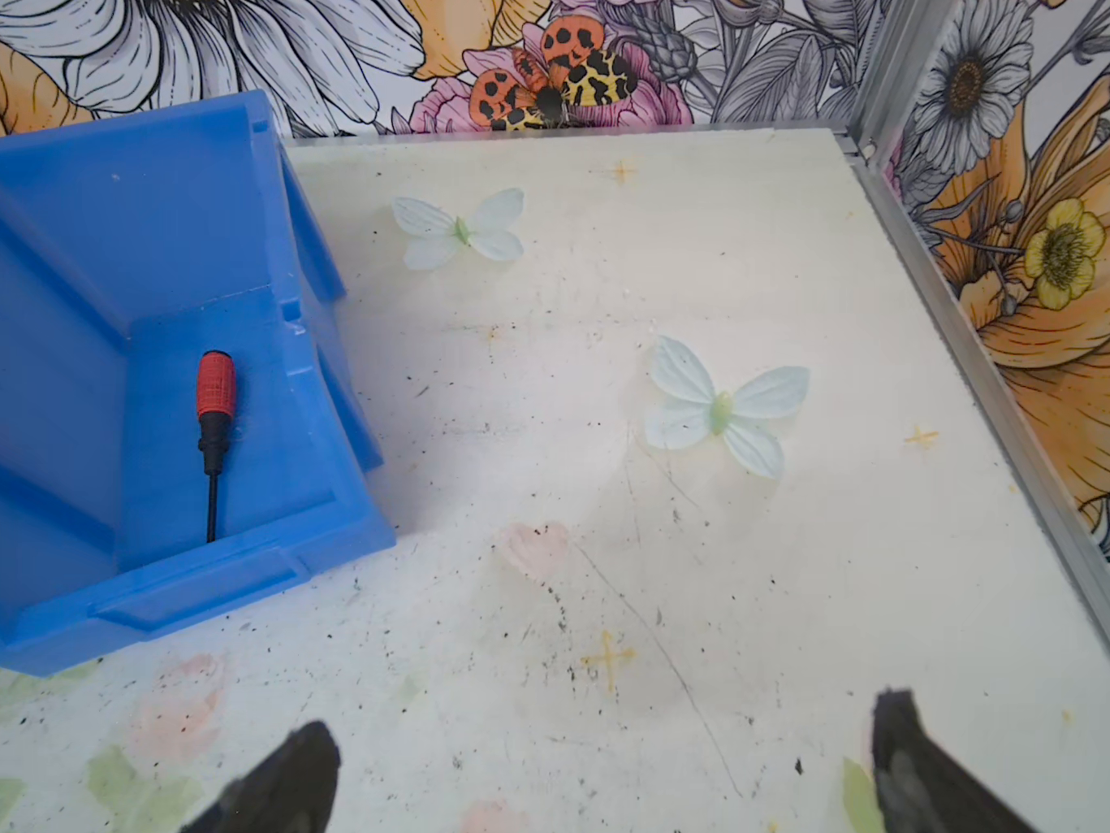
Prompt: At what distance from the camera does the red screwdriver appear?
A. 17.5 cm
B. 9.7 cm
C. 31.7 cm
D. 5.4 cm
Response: C.

